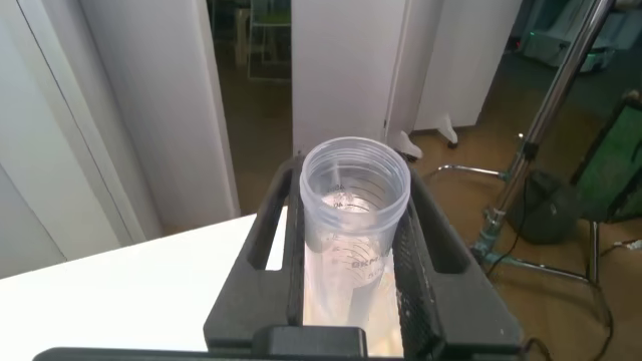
is the camera less than 76 centimetres away from the spot at pixel (x=558, y=159)
Reply YES or NO.
NO
From where this photo was taken, how far away is the spot at pixel (x=182, y=62)? Use cm.
~75 centimetres
If I'm looking through this camera, how far away is the spot at pixel (x=596, y=226)? Use cm.
~112 centimetres
Compared with the spot at pixel (x=378, y=19), is the spot at pixel (x=511, y=143) farther from the camera? Reply YES or NO.
YES
Camera-wise, the spot at pixel (x=574, y=138) or the spot at pixel (x=248, y=19), which is closer?
The spot at pixel (x=574, y=138)
